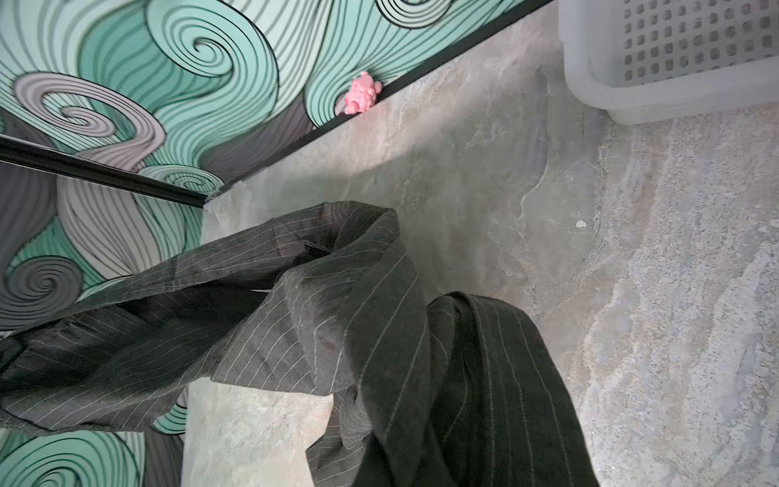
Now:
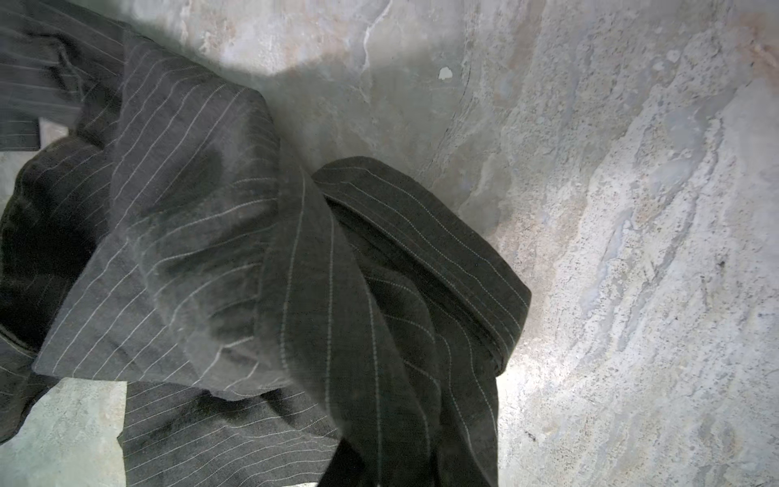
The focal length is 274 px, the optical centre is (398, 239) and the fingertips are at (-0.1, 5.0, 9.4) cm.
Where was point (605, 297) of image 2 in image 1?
[748, 409]
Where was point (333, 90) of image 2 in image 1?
[497, 229]
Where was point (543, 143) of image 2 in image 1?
[666, 275]
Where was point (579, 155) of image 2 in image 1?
[700, 286]
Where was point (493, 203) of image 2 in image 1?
[625, 314]
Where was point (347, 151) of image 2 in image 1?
[505, 267]
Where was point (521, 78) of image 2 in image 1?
[642, 230]
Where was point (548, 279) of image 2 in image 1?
[684, 383]
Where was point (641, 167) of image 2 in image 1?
[763, 301]
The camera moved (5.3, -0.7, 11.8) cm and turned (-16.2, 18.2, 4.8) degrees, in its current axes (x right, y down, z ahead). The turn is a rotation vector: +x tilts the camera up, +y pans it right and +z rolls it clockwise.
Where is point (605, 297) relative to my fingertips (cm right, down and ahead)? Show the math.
Match in image 1: (748, 409)
Lens distortion: small, but non-square pixels can throw off triangulation
Depth ~ 17.0 cm
Right of the camera ~ 12.9 cm
Down from the camera ~ 3.4 cm
From the fingertips = (right, down, depth) - fingertips = (12.9, 3.4, 17.0) - (-0.1, 5.0, 9.4) = (13.0, -1.6, 7.6) cm
If I closed now, would that point be between the fingertips? no
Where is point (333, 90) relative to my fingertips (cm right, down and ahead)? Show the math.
Match in image 1: (497, 229)
Lens distortion: small
With the camera's turn undone = (497, 229) rotated by (16.2, -18.2, -4.8) degrees = (404, 146)
Shift in x = 404 - 333 = 71 px
Pixels from centre = 404 - 398 = 6 px
Depth = (focal length * move right - pixels from centre * move ahead) / shift = (274 * 5.3 - 6 * 11.8) / 71 = (1452.2 - 70.8) / 71 = 1381.4 / 71 = 19.5 cm
Right of the camera ~ -4.6 cm
Down from the camera ~ -10.0 cm
From the fingertips = (right, down, depth) - fingertips = (-4.6, -10.0, 19.5) - (-0.1, 5.0, 9.4) = (-4.5, -15.0, 10.1) cm
If I closed now, would that point be between the fingertips? no
